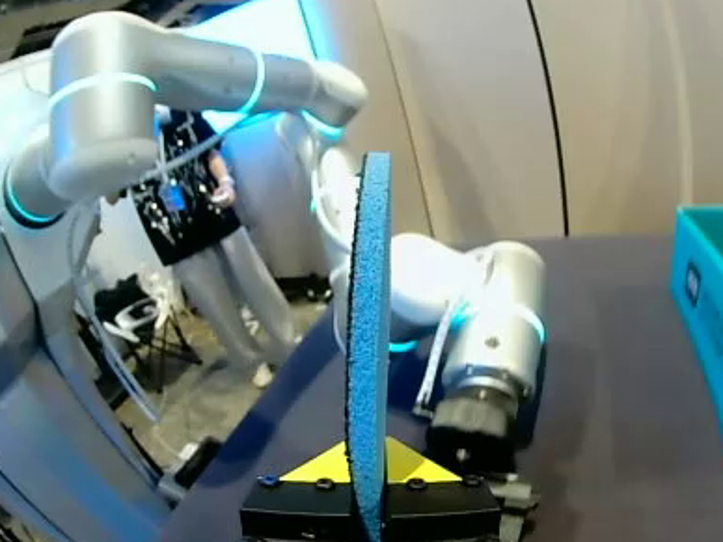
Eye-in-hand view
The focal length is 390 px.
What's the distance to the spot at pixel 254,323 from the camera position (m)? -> approximately 2.431 meters
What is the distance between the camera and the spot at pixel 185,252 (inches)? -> approximately 64.7 inches
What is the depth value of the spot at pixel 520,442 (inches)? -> approximately 14.8 inches
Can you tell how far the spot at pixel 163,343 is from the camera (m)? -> approximately 2.105 meters
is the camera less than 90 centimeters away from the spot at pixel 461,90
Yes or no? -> no
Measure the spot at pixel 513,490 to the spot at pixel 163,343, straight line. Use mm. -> approximately 2273 millimeters
